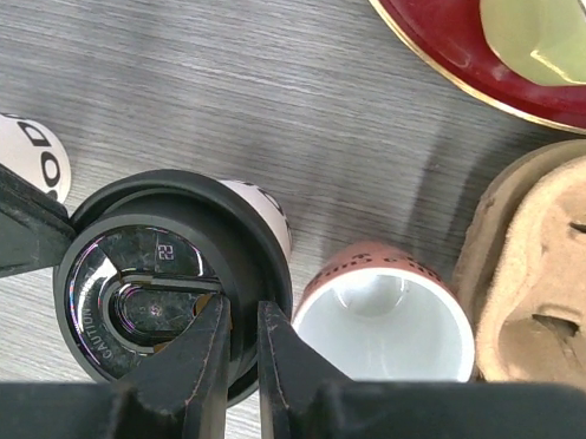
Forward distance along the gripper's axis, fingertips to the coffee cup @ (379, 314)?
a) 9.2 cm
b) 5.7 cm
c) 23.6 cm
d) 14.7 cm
b
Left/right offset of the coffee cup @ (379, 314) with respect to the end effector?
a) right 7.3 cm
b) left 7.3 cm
a
